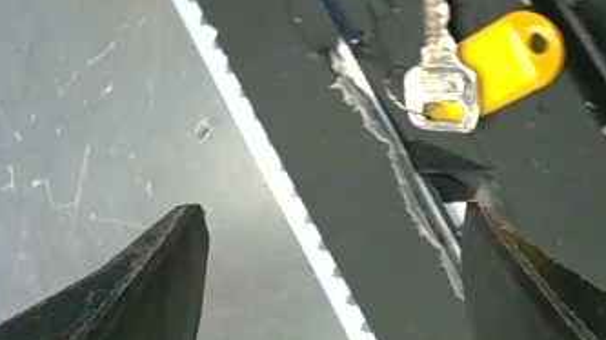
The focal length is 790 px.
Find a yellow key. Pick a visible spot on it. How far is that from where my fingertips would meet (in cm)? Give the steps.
Where the fingertips would meet: pixel (331, 223), depth: about 14.9 cm
Yellow key: pixel (514, 51), depth: about 21.9 cm
Forward = object depth - fingertip depth = 21.9 - 14.9 = 7.0 cm
Right of the fingertips: about 5.0 cm
Down from the fingertips: about -4.0 cm
Straight-line distance = sqrt(forward^2 + right^2 + down^2) = sqrt(7.0^2 + 5.0^2 + (-4.0)^2) = 9.5 cm
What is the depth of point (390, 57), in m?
0.248
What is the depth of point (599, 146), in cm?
21.1
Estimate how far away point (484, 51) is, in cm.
22.5
